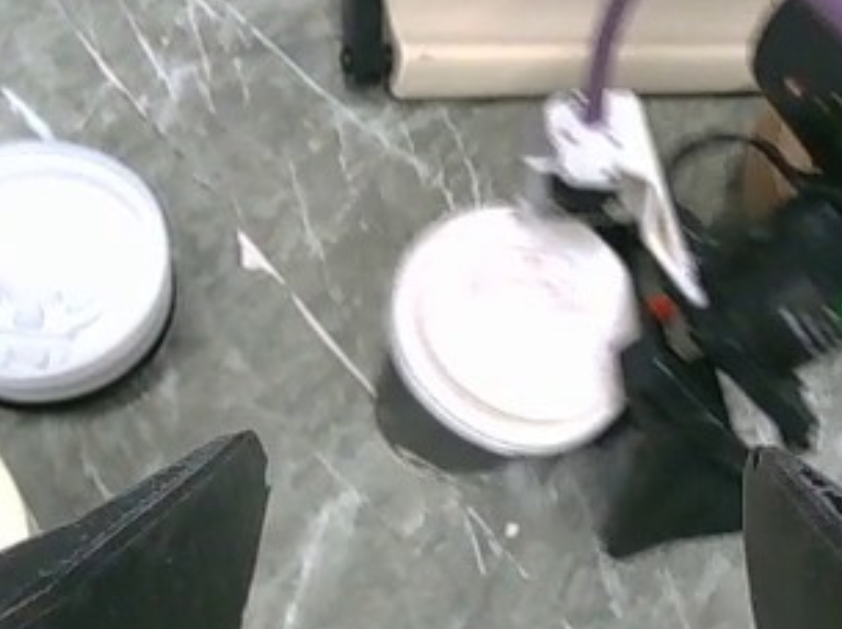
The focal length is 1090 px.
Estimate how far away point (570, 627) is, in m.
0.457
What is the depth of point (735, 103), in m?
0.602
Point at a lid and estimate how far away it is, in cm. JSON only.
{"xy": [34, 249], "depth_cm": 38.5}
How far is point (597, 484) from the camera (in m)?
0.487
